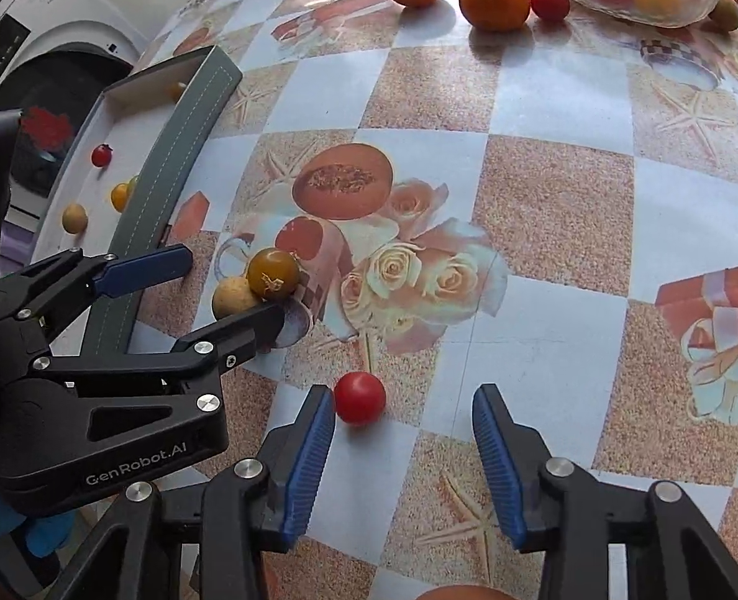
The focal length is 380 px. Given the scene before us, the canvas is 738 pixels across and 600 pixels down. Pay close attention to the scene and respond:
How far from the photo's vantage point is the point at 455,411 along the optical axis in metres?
0.133

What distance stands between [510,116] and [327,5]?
187 millimetres

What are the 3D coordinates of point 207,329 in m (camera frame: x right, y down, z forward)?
(-0.060, 0.011, 0.133)

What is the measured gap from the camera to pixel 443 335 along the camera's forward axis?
0.141 meters

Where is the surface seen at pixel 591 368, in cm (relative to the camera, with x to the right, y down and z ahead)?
(7.8, 2.4, 11.7)

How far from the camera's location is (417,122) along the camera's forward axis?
0.168 metres

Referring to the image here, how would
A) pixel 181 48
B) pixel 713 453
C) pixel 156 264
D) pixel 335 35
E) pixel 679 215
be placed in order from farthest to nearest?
pixel 181 48 > pixel 335 35 > pixel 156 264 > pixel 679 215 > pixel 713 453

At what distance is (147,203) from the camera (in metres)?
0.203

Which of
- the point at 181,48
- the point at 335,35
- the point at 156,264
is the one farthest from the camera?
the point at 181,48

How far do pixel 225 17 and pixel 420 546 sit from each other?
1.463ft

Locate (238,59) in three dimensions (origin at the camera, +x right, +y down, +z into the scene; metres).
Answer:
(-0.108, -0.190, 0.248)

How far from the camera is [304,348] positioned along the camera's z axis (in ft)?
0.534

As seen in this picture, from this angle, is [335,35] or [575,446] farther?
[335,35]

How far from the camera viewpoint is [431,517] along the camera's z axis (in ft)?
0.414

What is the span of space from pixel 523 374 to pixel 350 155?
127mm

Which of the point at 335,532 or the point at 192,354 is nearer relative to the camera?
the point at 192,354

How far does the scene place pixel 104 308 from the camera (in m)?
0.190

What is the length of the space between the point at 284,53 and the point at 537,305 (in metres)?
0.236

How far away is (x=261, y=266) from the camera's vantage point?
157 mm

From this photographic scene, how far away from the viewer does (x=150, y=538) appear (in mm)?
55

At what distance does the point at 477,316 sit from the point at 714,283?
9.9 cm

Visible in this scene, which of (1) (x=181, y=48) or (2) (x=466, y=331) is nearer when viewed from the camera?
(2) (x=466, y=331)

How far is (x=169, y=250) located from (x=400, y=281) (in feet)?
0.415
